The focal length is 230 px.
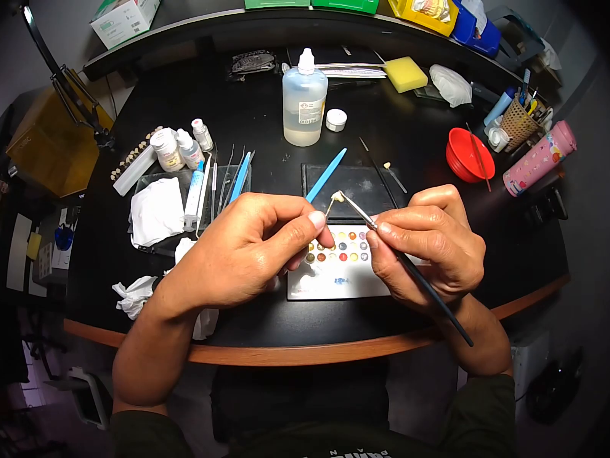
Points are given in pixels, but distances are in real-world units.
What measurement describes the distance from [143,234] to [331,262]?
0.868 ft

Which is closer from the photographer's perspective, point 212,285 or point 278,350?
point 212,285

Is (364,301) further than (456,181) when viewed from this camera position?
No

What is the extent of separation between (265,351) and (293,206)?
0.178 meters

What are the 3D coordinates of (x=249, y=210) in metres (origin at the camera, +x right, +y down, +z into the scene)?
(-0.039, -0.013, 0.162)

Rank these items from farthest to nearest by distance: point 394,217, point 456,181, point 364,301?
point 456,181
point 364,301
point 394,217

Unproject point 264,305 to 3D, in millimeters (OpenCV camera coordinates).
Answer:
(-47, 89, 261)

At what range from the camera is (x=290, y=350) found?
25.1 cm

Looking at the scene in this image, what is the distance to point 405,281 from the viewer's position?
0.558 ft

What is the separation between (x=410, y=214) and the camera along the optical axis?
0.526ft

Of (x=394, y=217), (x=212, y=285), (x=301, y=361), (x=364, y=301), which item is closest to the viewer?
(x=212, y=285)

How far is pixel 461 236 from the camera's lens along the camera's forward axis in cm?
14.6

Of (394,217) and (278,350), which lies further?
(278,350)

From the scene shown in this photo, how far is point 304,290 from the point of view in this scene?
271 mm

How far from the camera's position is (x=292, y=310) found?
26.7 cm

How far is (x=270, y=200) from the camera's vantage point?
6.78 inches

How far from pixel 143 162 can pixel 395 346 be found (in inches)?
18.83

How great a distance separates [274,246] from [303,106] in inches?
8.30

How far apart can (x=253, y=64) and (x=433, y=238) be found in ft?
1.504

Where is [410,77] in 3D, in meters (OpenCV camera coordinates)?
(0.240, -0.336, 0.400)

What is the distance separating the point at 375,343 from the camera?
0.841 feet

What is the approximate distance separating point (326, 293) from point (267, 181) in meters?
0.174

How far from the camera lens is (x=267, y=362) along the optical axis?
24.2 cm
